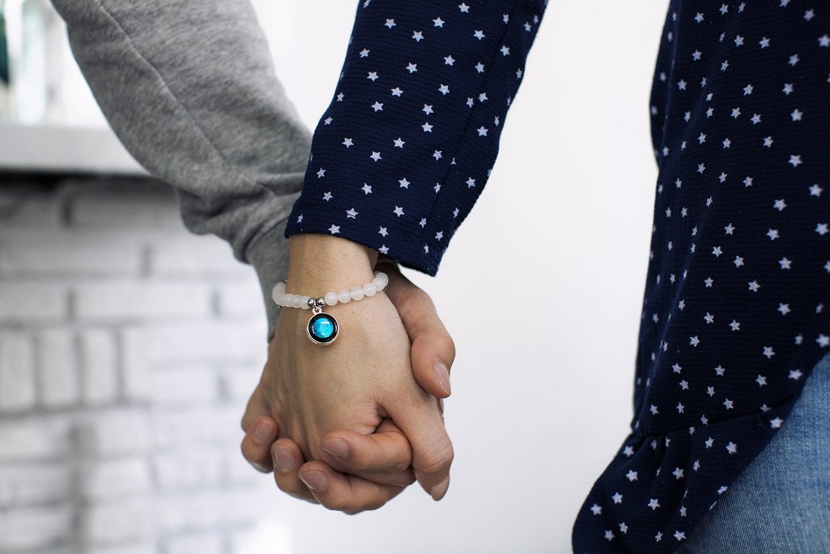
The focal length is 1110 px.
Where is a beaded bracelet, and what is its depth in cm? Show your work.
Pixel: (320, 317)
Opposite edges: (277, 305), (388, 283)
Size in the image = sqrt((388 - 277)^2 + (305 - 283)^2) = 113 px
Real size ≈ 6.5 cm
Distance = focal length * real size / size in the image = 1110 * 6.5 / 113 = 63.8 cm
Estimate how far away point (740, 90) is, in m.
0.57
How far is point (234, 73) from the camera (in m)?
0.75
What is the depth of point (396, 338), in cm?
64.9
